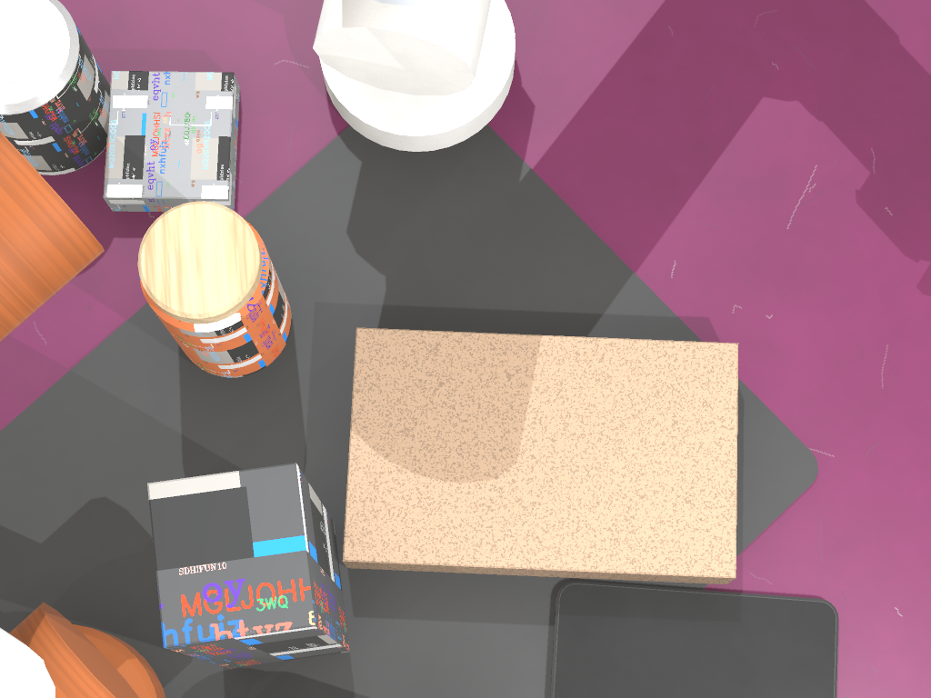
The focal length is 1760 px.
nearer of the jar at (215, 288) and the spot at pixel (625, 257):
The jar at (215, 288).
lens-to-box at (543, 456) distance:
95.3 centimeters.
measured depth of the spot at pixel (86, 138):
100.1 centimeters.
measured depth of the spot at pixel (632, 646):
96.1 centimeters.
